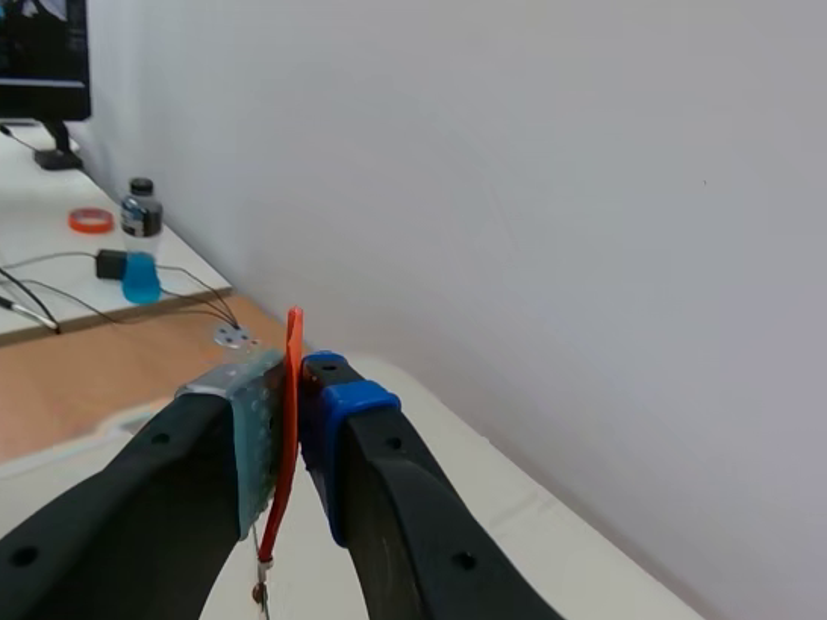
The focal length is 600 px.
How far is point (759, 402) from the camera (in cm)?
54.8
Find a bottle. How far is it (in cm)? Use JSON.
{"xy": [140, 205], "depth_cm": 96.3}
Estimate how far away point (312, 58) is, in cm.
84.6
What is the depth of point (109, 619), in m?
0.07
